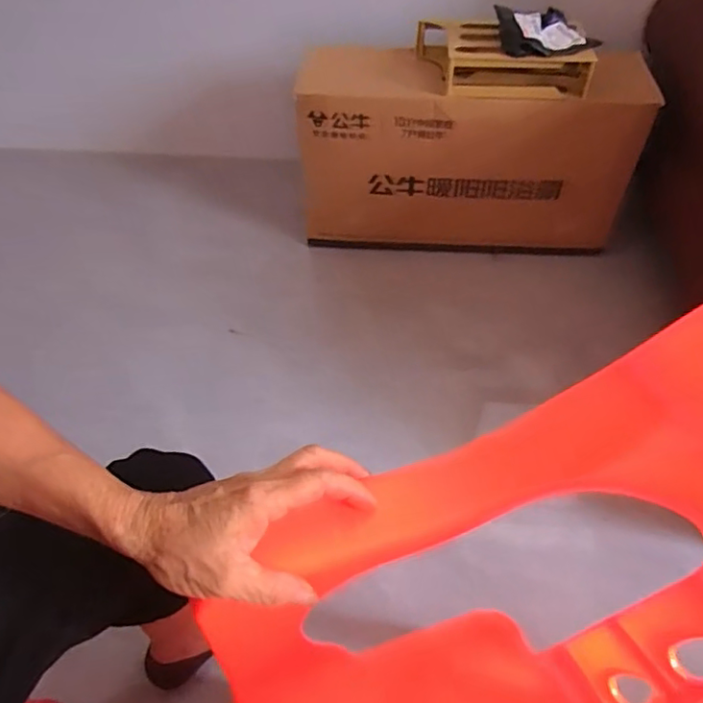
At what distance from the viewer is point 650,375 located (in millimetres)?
362

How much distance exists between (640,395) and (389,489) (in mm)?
175

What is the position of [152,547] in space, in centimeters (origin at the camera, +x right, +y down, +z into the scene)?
(-11.0, 10.9, 32.6)

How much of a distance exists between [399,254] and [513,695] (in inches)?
36.23

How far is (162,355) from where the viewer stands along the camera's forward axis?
1.105 m

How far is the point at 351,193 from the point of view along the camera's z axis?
3.798ft

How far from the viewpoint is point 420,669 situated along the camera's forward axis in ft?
1.603

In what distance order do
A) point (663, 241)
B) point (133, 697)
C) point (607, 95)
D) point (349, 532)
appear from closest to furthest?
1. point (349, 532)
2. point (133, 697)
3. point (607, 95)
4. point (663, 241)

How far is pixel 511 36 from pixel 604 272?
504 millimetres

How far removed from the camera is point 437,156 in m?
1.076

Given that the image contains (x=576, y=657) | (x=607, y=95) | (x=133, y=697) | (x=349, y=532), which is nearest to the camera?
(x=349, y=532)

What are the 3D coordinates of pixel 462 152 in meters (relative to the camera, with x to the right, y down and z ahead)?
(0.207, -0.370, 1.068)

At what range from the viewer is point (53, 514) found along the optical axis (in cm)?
34.1

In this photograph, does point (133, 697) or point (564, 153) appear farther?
point (564, 153)

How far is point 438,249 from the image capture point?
4.073 feet

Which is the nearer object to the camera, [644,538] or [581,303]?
[644,538]

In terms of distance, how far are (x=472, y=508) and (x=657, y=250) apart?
0.964 m

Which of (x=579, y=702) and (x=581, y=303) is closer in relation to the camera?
(x=579, y=702)

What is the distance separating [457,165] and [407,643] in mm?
861

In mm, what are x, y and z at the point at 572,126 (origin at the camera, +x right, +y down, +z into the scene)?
(394, -400, 1017)

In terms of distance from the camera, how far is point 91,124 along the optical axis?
1.613 metres

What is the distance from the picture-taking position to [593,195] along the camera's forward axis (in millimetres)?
1113

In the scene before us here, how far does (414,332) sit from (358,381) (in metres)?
0.155
